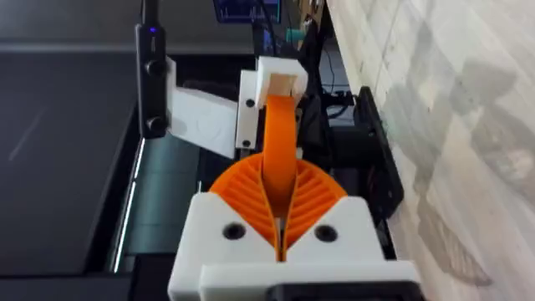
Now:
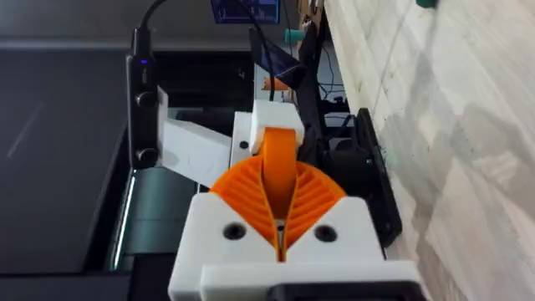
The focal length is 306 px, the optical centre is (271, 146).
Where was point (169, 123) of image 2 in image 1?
[177, 90]
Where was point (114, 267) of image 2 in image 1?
[115, 268]
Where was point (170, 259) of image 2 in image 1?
[171, 260]
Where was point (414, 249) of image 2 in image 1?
[415, 212]
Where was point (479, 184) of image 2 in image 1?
[478, 132]
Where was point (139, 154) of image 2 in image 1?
[149, 123]
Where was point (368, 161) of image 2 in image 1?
[370, 135]
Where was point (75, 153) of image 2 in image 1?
[77, 154]
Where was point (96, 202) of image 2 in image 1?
[97, 203]
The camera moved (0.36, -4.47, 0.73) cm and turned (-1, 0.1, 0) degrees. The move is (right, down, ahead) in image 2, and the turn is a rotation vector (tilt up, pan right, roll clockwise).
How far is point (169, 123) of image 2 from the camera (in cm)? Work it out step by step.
Same point in image 1: (177, 90)
Lens distortion: small
Without the rotation = (177, 90) rotated by (1, -0.1, 0) degrees = (176, 84)
Disparity in y = 84 − 123 = -39 px
Pixels from centre = 84 − 146 = -62 px
Depth = (focal length × move down − pixels from centre × move ahead) / disparity = (306 × (-4.47) − (-62) × 0.73) / (-39) = (-1367.82 − (-45.26)) / (-39) = -1322.56 / (-39) = 33.9 cm
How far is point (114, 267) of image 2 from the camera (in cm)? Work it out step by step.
Same point in image 1: (115, 268)
Lens distortion: small
Without the rotation = (115, 268) rotated by (1, -0.1, 0) degrees = (115, 262)
Disparity in y = 262 − 267 = -5 px, too small to triangulate
Estimated depth ≈ 286.8 cm
